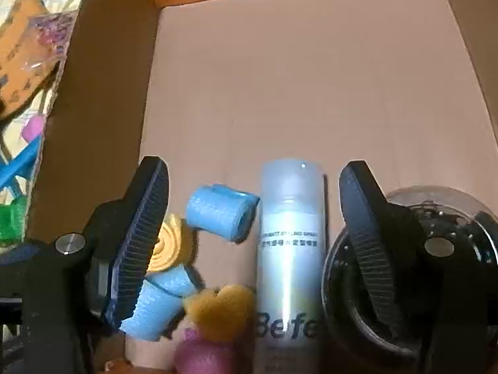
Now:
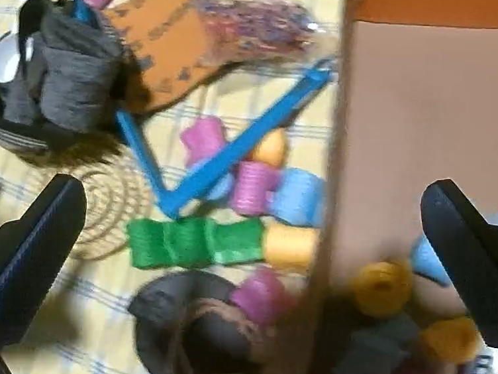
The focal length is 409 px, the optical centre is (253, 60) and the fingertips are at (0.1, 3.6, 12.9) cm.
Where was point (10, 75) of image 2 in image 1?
out of view
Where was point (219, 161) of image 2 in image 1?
[32, 148]
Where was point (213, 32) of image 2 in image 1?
[41, 44]
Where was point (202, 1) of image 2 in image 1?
[38, 20]
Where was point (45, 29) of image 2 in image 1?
out of view
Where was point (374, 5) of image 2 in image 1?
out of view
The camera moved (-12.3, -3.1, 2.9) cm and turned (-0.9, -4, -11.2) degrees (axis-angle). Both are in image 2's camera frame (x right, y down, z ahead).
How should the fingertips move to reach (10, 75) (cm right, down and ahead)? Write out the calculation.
Same point in image 1: out of view, so can't triangulate
Depth by eye ≈ 27.1 cm
Right of the camera ≈ -18.5 cm
Down from the camera ≈ 1.1 cm
Offset = (right, down, depth) - fingertips = (-18.5, 1.1, 27.1) - (0.1, 3.6, 12.9) = (-18.6, -2.5, 14.2) cm
Between the fingers? no
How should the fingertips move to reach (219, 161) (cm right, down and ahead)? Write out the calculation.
Same point in image 1: (32, 148)
Lens distortion: too large to triangulate
Depth by eye ≈ 22.8 cm
Right of the camera ≈ -2.0 cm
Down from the camera ≈ 5.8 cm
Offset = (right, down, depth) - fingertips = (-2.0, 5.8, 22.8) - (0.1, 3.6, 12.9) = (-2.1, 2.2, 9.9) cm
Between the fingers? no
